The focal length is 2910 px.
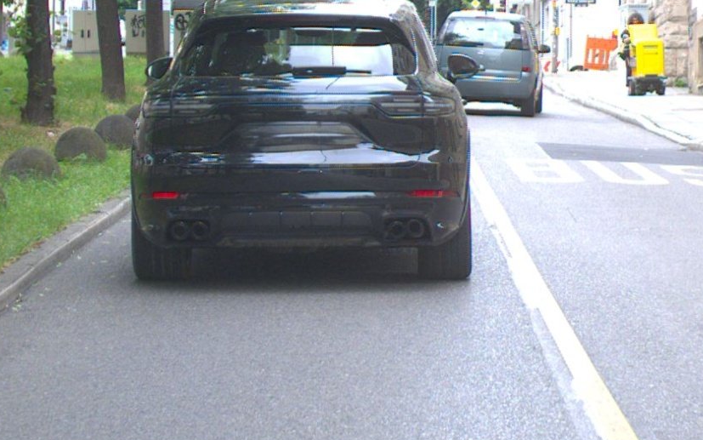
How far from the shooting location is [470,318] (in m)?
15.4

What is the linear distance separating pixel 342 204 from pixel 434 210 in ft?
1.64

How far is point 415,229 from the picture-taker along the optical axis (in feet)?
53.0

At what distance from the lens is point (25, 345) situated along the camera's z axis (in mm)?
14173

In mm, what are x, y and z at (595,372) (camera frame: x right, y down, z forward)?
(1096, 679, 13086)

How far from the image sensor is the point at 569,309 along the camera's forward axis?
15720mm

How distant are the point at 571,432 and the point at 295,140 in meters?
4.91

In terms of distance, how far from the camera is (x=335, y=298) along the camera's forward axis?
16.2m

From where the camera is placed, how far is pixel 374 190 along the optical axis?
51.7ft

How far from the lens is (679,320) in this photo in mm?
15159

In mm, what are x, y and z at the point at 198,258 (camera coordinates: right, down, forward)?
(-855, 211, 16301)

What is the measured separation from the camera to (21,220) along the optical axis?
745 inches

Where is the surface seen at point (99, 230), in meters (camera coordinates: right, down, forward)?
(-1.72, 0.07, 19.90)

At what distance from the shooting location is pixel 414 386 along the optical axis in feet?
41.5
